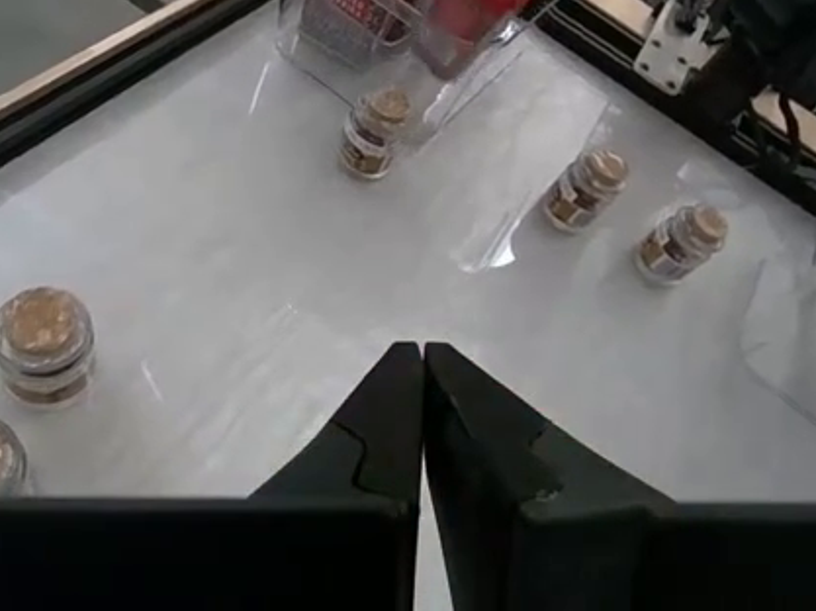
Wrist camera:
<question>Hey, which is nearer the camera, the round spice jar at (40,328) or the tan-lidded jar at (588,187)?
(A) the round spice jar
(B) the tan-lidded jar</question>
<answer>(A)</answer>
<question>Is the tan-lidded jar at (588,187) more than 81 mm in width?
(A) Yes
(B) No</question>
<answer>(B)</answer>
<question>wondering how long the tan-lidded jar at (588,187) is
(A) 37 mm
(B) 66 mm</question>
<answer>(B)</answer>
